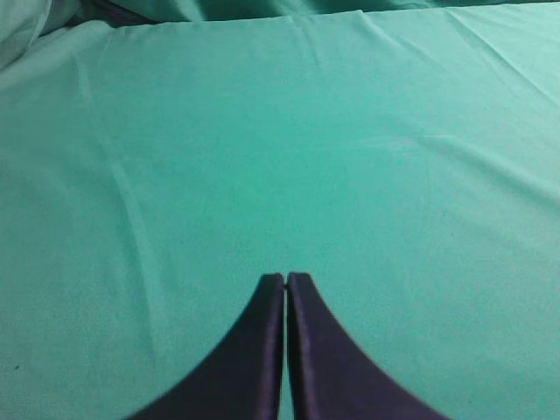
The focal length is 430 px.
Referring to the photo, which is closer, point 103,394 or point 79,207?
point 103,394

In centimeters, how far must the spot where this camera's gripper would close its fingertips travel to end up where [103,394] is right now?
17.1

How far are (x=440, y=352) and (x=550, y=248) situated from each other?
4.62 inches

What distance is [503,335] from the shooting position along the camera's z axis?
0.25 metres

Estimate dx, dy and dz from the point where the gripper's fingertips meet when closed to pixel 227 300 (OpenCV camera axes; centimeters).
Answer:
(-3.6, 3.5, 15.3)

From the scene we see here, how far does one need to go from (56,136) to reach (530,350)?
15.99 inches

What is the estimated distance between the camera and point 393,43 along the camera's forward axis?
0.53 metres

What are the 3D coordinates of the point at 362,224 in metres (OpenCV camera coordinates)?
(0.061, 0.021, 0.315)

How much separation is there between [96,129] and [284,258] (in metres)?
0.24

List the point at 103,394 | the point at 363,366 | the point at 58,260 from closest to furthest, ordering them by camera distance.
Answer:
the point at 363,366 → the point at 103,394 → the point at 58,260

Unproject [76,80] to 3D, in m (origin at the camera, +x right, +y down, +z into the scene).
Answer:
(-0.223, -0.127, 0.476)

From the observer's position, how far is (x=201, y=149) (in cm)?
38.8

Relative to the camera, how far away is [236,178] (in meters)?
0.36

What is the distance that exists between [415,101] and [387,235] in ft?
0.61

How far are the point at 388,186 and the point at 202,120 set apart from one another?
192mm

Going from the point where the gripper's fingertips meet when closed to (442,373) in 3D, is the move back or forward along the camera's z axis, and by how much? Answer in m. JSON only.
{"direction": "forward", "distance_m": 0.115}

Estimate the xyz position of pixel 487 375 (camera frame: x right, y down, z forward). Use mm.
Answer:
(112, 97, 234)

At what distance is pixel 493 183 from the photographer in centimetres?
34.5

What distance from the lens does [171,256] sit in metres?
0.30

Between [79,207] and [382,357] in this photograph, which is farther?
[79,207]

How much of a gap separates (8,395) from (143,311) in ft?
0.27

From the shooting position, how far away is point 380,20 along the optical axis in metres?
0.57

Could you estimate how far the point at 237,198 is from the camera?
34.1 centimetres

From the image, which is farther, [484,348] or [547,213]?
[547,213]

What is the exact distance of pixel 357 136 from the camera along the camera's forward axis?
394 millimetres

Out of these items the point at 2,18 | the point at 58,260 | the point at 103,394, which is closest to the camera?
the point at 103,394

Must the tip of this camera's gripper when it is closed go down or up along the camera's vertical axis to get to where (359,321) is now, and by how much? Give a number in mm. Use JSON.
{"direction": "down", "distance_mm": 44}
